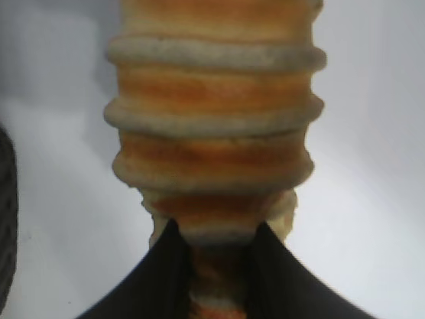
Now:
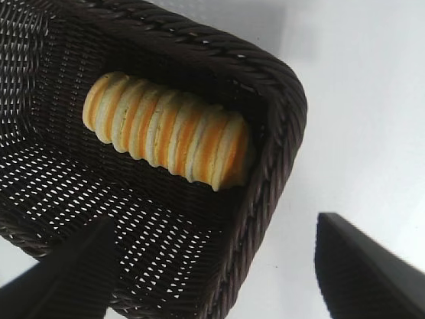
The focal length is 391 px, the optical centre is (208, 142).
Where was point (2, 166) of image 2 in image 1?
out of view
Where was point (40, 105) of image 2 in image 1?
out of view
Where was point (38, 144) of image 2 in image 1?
out of view
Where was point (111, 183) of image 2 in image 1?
out of view
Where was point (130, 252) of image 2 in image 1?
out of view
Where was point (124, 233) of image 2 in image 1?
out of view
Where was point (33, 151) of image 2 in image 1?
out of view
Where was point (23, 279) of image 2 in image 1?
on the gripper
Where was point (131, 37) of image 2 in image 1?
out of view
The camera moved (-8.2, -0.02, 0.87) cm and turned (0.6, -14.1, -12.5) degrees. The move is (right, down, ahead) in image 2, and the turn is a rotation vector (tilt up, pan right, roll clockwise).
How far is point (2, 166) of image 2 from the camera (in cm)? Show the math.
In image 1: out of view, so can't triangulate
Depth ~ 32.5 cm
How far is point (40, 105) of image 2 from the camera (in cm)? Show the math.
In image 1: out of view, so can't triangulate
Depth ~ 35.3 cm
